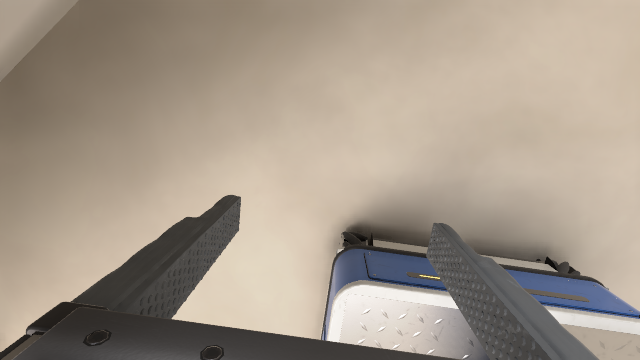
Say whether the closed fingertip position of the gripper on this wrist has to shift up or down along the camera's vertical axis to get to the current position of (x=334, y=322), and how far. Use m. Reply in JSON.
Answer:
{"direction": "down", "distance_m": 0.194}

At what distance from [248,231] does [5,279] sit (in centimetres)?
66.1

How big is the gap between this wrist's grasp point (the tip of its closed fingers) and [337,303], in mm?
324

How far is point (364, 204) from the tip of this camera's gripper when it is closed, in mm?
531

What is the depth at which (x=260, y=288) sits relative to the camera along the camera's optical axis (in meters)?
0.790

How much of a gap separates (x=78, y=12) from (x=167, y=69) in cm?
21.0

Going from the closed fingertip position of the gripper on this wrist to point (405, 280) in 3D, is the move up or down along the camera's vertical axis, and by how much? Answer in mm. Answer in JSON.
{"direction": "down", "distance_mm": 131}

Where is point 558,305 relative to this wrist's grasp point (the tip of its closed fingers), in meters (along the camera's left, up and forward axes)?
(-0.367, -0.168, 0.291)

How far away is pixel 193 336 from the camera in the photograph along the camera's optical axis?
0.069m

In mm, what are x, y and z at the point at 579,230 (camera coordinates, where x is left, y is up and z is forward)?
(-593, -115, 720)

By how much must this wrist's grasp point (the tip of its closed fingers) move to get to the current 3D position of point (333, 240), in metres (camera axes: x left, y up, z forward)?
(-0.023, -0.114, 0.546)

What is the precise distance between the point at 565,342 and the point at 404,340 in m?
0.448

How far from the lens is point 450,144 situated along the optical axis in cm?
68.8

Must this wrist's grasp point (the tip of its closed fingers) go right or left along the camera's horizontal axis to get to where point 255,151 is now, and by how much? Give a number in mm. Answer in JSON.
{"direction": "left", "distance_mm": 155}

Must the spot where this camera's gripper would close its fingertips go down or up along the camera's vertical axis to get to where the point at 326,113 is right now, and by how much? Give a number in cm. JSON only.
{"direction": "up", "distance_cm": 17.5}

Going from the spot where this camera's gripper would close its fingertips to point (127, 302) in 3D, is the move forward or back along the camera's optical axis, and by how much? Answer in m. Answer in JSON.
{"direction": "back", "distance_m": 0.113}

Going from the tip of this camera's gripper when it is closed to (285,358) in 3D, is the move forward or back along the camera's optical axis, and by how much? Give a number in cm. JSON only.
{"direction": "back", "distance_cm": 13.9}

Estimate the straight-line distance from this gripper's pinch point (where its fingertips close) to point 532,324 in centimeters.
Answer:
11.8

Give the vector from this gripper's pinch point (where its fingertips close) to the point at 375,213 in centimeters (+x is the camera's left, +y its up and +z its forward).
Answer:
(-11.9, -4.8, 52.6)

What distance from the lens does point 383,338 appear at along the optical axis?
1.631ft
